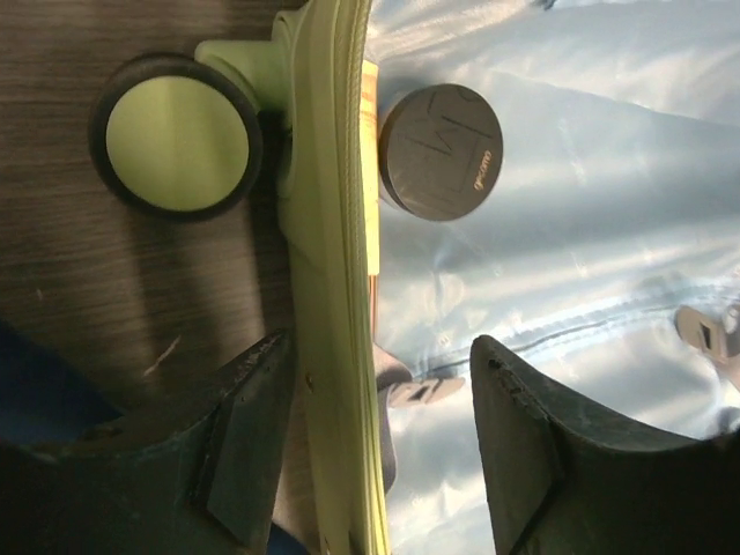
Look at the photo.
Prompt: I want the depth gap: how far behind the wheel @ <175, 139> is the spot at pixel <479, 510>?
Response: ~157 mm

Prompt: Is the spot at pixel <415, 369> nearer the camera than the jar @ <442, 150>, or is it the reverse?
Response: The jar @ <442, 150>

Prompt: Estimate the camera's range to the spot at pixel <60, 67>.
Response: ~191 mm

